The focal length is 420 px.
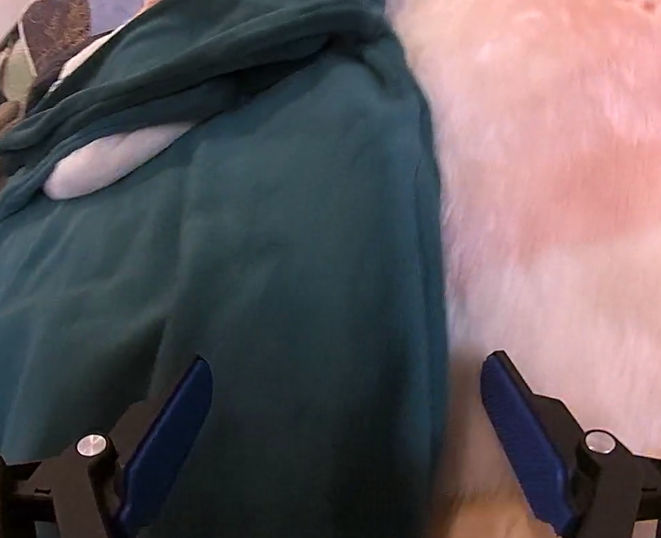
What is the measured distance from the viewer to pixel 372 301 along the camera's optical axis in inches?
5.12

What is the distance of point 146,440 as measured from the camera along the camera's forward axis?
79mm

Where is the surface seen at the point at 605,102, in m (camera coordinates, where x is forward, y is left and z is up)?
(0.133, -0.111, 0.067)

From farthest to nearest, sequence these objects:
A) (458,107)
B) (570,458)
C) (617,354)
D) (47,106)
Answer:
(47,106)
(458,107)
(617,354)
(570,458)

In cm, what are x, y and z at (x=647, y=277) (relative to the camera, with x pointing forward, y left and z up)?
(9.6, -9.2, -0.4)

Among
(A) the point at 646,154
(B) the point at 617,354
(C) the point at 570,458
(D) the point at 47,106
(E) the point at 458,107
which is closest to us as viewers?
(C) the point at 570,458

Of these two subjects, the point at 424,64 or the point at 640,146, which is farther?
the point at 424,64

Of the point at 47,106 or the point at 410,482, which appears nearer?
the point at 410,482

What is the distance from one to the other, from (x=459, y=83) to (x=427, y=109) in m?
0.026

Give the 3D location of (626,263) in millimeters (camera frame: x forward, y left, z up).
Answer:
(102, -88, 1)

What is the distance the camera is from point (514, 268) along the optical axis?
0.122 meters

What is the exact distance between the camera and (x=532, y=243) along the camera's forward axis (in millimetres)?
123

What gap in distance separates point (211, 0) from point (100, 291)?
25.5 cm

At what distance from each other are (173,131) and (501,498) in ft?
0.915

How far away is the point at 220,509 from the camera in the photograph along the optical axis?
108mm

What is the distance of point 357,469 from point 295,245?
84 millimetres

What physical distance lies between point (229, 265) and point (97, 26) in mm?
1310

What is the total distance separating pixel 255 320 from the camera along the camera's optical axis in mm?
142

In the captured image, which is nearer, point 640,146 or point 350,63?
point 640,146

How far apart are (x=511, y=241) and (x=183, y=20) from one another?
318 mm

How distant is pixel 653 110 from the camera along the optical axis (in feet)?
0.386

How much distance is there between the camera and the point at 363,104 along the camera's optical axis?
18.7 cm

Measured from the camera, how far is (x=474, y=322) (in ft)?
0.398
